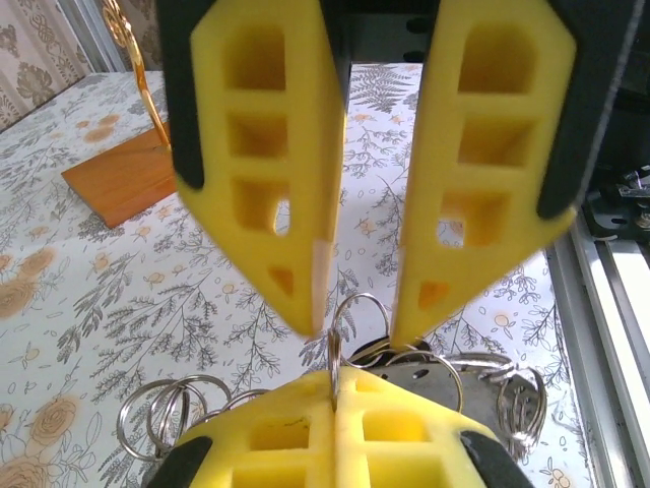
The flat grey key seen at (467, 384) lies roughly 14.0 cm from the fingertips.
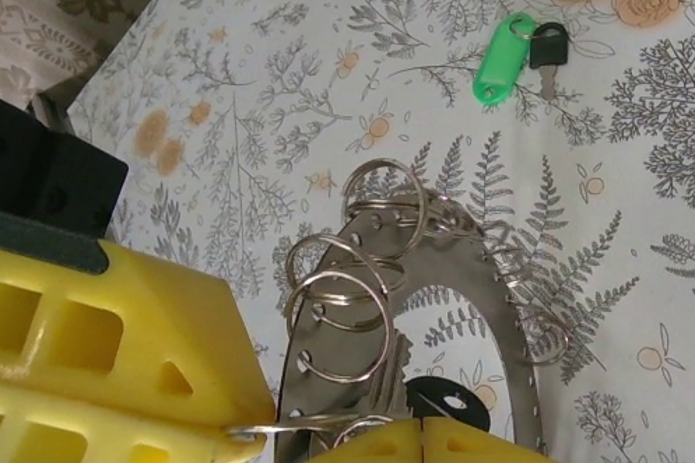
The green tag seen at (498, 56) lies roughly 21.7 cm from the fingertips.
